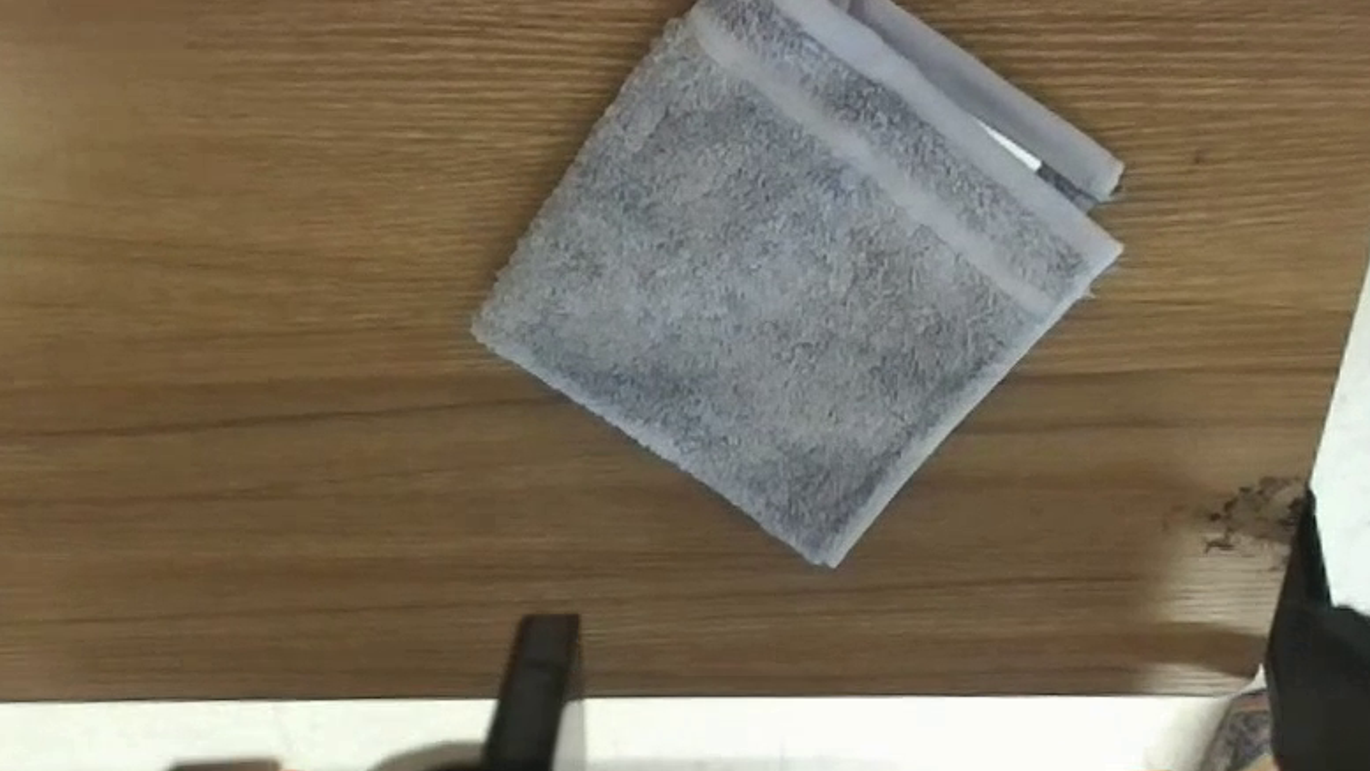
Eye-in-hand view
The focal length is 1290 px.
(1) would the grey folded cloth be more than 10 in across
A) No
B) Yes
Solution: A
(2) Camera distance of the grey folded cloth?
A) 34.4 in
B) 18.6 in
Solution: B
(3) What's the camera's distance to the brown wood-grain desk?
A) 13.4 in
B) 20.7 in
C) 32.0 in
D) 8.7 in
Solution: B
